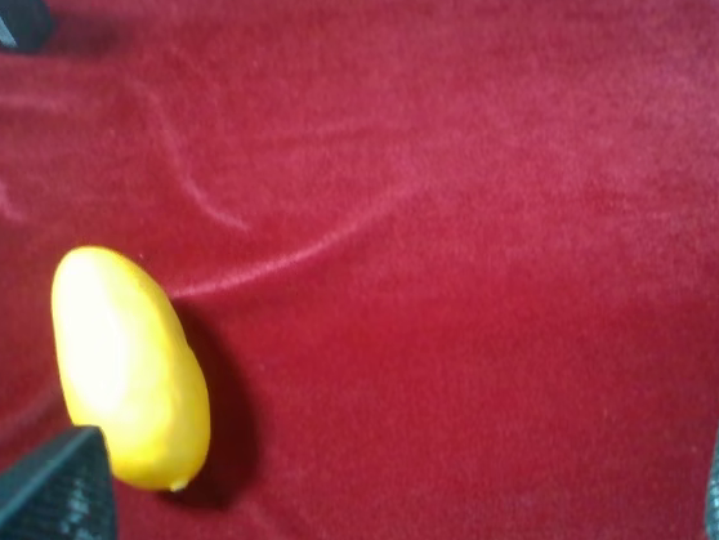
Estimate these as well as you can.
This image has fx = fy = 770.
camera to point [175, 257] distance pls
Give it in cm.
43.3
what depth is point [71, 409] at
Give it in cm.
34.4
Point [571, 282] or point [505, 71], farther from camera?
point [505, 71]
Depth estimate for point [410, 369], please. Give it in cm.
38.5
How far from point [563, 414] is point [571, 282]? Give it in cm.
7.3
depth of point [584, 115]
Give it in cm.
45.9
